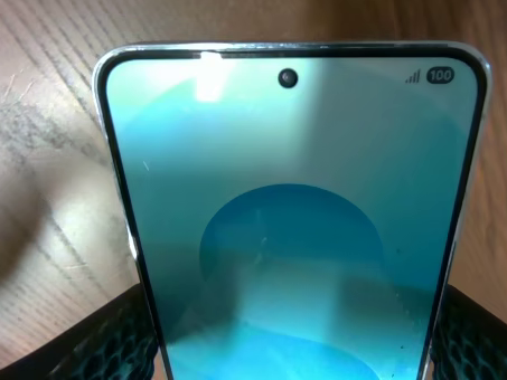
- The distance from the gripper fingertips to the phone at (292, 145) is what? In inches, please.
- 1.8 in.
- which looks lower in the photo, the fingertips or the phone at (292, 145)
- The fingertips.
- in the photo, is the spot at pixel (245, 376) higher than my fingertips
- No.
